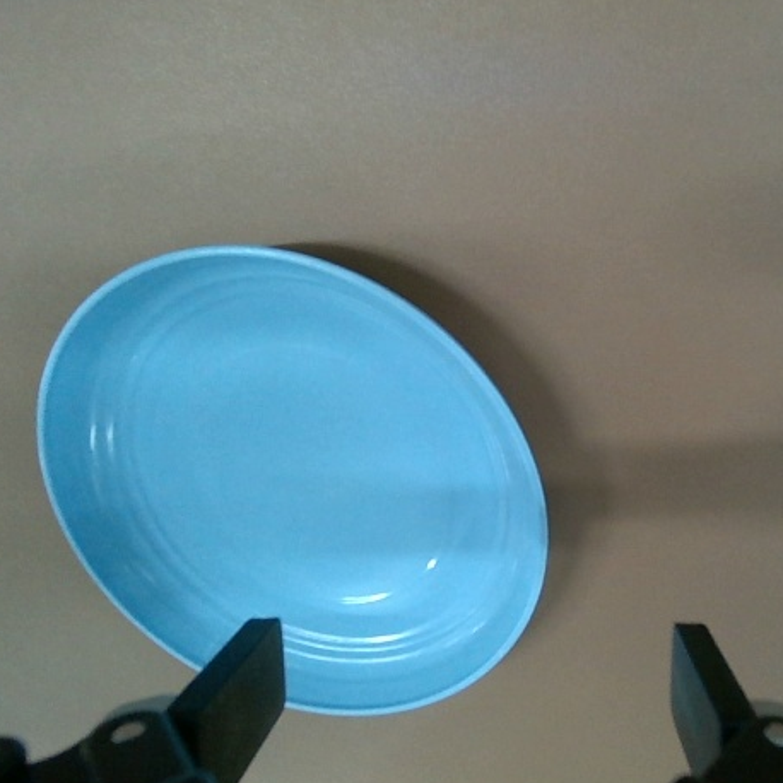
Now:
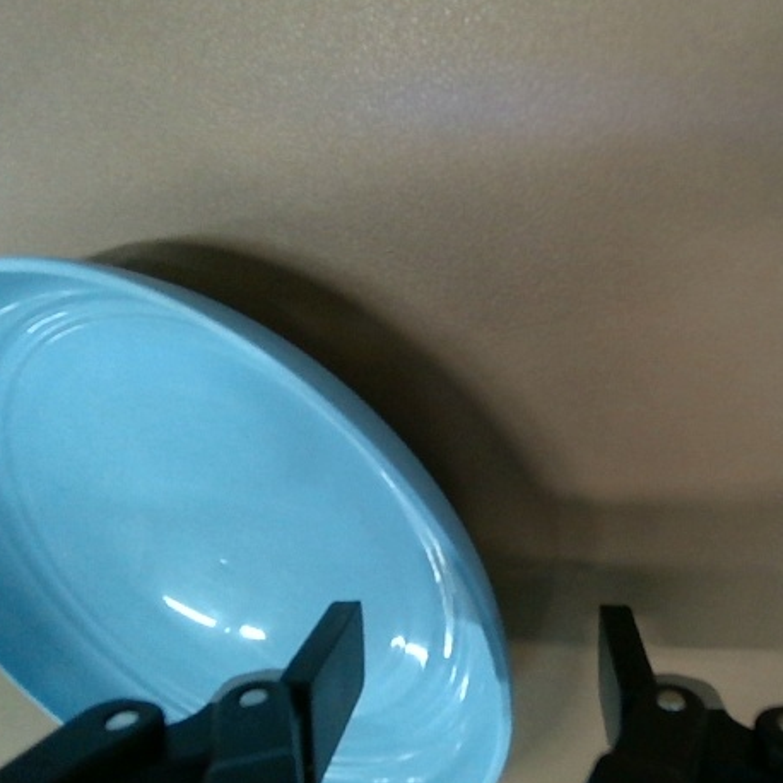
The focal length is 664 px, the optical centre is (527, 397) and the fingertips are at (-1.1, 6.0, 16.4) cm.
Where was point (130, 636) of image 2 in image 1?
[211, 568]
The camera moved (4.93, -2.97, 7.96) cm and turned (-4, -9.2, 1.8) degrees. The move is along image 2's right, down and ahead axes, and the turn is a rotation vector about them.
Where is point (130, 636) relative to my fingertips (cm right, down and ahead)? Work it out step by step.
Same point in image 1: (211, 568)
Lens distortion: small
Corrected for the turn = (211, 568) rotated by (4, 9.2, -1.8) degrees = (341, 518)
Shift in x = 341 - 130 = 211 px
Pixels from centre = 341 - 527 = -186 px
Depth = (focal length × move right - pixels from centre × move ahead) / shift = (664 × 4.93 - (-186) × 7.96) / 211 = (3273.52 - (-1480.56)) / 211 = 4754.08 / 211 = 22.5 cm
Right of the camera ≈ -13.6 cm
Down from the camera ≈ 8.2 cm
Offset = (right, down, depth) - fingertips = (-13.6, 8.2, 22.5) - (-1.1, 6.0, 16.4) = (-12.5, 2.2, 6.1) cm
Is that point where the fingertips would close? no
